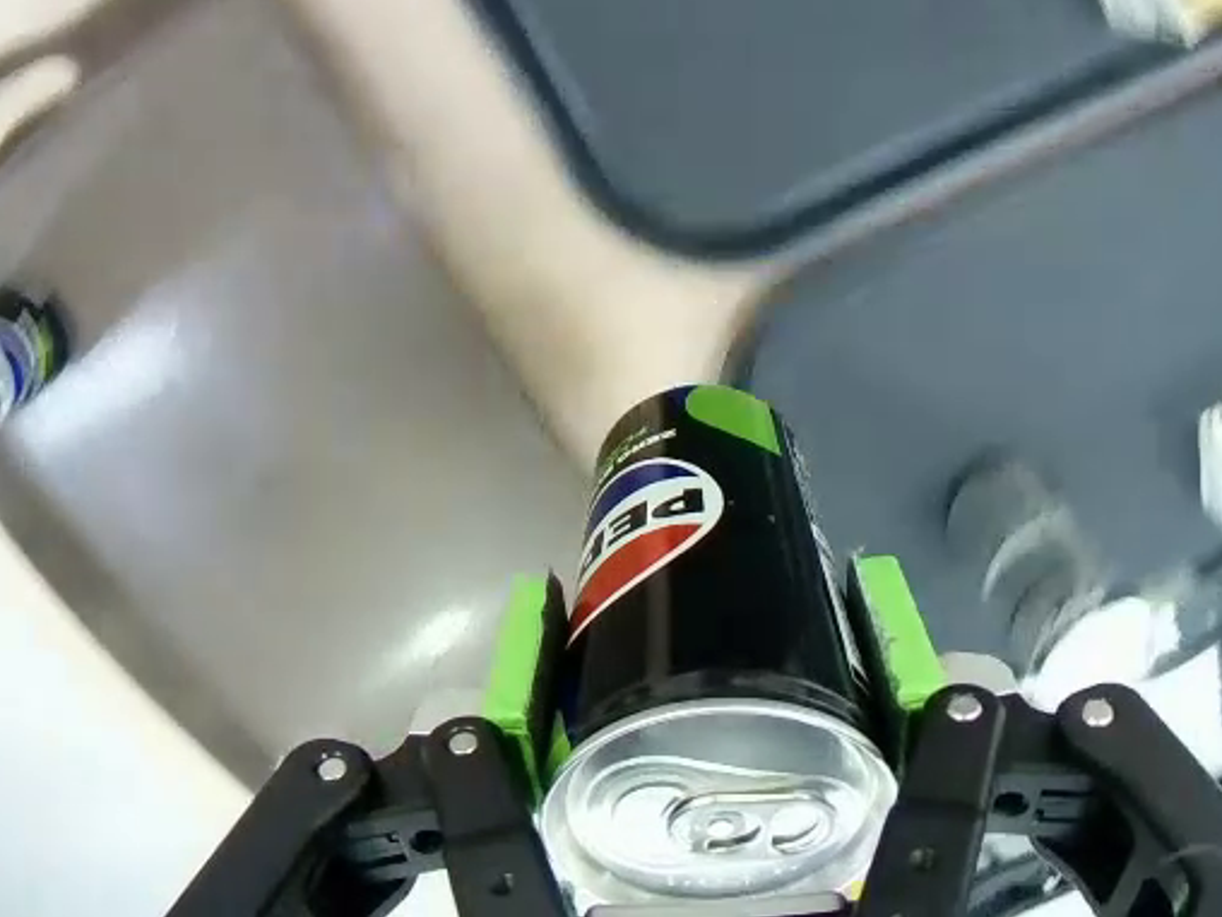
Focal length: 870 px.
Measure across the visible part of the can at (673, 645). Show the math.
Actual size ≈ 4.1 cm
Edges: (566, 654), (849, 631)
Size in the image = √((849 - 566)² + (654 - 631)²) = 284 px
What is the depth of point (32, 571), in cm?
38.6
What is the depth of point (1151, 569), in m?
0.39
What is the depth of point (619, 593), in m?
0.13
